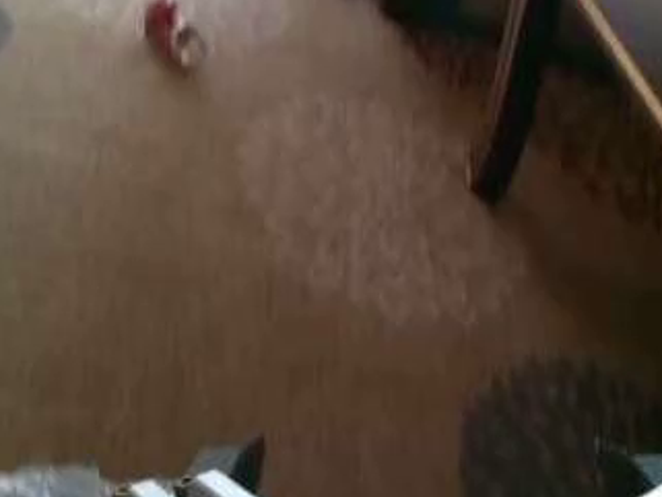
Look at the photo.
> Need to know if the point at (335, 21) is further from the camera than the point at (333, 219).
yes
> What's the camera's distance to the point at (366, 102)? Round it.
114 cm
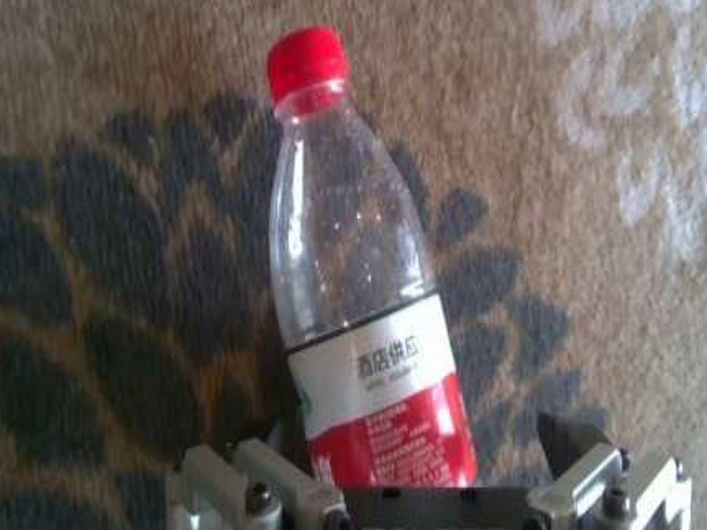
> Need to know if the bottle seen at (358, 296) is further from the camera than the point at (509, 33).
no
> What's the camera's distance to the point at (263, 253)? Round it.
23 cm
